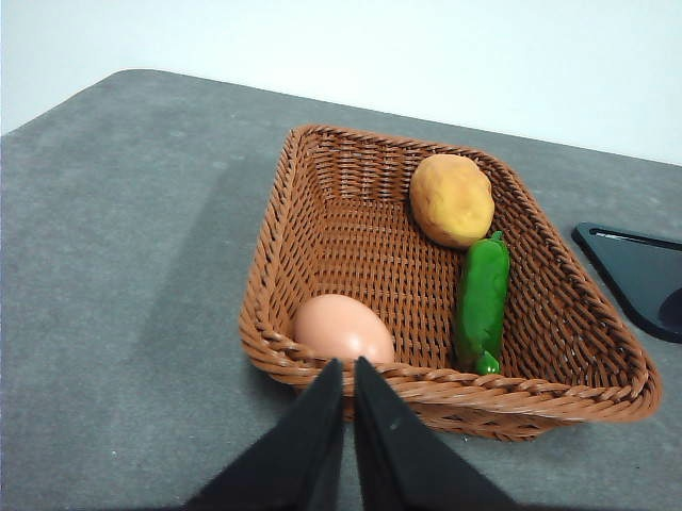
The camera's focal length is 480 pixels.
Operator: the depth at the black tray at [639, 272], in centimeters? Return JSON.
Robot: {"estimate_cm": 43.4}
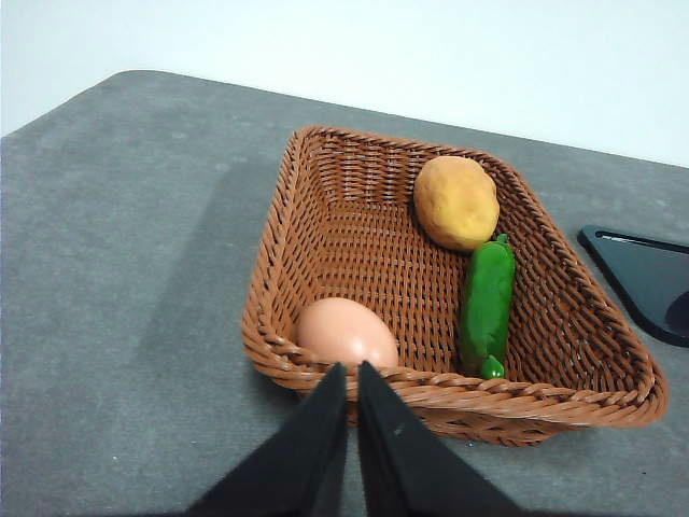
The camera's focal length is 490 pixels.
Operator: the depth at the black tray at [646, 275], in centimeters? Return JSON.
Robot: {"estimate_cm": 43.4}
